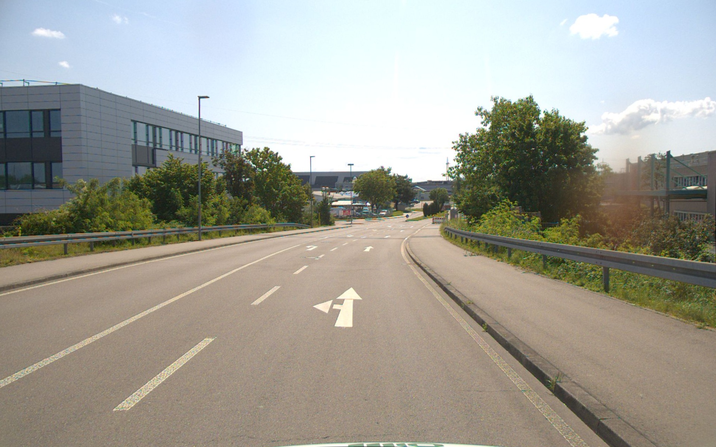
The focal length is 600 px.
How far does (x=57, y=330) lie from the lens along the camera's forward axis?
7.96 m

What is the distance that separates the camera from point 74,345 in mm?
7024

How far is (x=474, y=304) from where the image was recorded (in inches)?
389

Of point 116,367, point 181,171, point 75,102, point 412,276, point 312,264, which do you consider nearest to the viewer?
point 116,367

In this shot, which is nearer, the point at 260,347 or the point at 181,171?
the point at 260,347

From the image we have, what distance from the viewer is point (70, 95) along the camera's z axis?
52.0 metres

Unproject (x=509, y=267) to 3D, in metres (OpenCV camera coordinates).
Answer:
(3.93, 1.22, 16.23)

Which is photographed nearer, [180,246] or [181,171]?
[180,246]

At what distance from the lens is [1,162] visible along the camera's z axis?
5353 cm

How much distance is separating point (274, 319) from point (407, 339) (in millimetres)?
2334

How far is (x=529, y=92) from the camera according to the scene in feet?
118

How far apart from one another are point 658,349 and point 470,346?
2022mm

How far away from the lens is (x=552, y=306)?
9431 millimetres

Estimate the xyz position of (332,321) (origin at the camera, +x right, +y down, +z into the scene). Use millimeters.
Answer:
(-466, 1450, 9023)

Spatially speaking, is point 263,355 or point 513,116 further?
point 513,116

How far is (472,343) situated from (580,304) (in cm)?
286

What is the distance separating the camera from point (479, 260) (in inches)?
744

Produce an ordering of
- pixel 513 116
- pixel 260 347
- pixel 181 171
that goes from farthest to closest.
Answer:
pixel 181 171, pixel 513 116, pixel 260 347

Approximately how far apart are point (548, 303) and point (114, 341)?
21.3ft

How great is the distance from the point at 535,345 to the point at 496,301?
3607 mm

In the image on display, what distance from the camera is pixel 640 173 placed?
6547 cm

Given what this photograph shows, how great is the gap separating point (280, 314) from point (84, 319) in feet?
9.48

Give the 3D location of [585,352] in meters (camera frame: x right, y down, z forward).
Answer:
(2.30, 1.32, 6.25)
